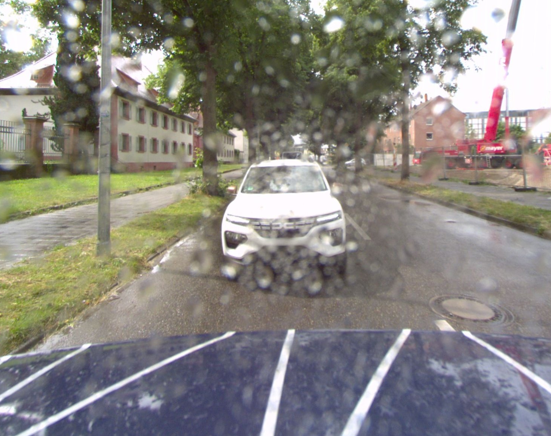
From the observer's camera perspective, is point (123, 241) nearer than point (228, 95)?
Yes

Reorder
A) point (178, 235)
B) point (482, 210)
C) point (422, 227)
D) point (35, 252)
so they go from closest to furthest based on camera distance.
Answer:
1. point (35, 252)
2. point (178, 235)
3. point (422, 227)
4. point (482, 210)

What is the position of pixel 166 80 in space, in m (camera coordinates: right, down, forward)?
(-6.78, -8.55, 20.48)

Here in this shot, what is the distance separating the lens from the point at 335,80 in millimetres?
23709

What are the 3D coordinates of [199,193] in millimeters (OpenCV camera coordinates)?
(-2587, -883, 11923)

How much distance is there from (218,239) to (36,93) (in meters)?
32.6

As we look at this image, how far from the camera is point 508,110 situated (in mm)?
41604

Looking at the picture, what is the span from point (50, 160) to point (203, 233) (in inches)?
949

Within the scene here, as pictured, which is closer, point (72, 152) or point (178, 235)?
point (178, 235)

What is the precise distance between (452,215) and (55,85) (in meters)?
31.8

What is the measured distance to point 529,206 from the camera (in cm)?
999

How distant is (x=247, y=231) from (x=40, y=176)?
71.6ft

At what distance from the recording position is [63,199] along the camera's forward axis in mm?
11337

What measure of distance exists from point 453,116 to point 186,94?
55355 millimetres

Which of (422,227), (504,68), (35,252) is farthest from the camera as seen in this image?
(504,68)

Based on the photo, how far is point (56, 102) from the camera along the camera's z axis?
24.2 metres

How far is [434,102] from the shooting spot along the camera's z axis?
5891 centimetres

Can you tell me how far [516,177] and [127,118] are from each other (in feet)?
128

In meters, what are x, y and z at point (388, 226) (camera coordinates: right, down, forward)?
(2.72, 0.16, 8.17)

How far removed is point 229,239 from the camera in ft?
13.5

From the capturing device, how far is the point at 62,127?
23.2 meters

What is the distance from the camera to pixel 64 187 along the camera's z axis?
47.9 feet

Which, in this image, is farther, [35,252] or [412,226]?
[412,226]
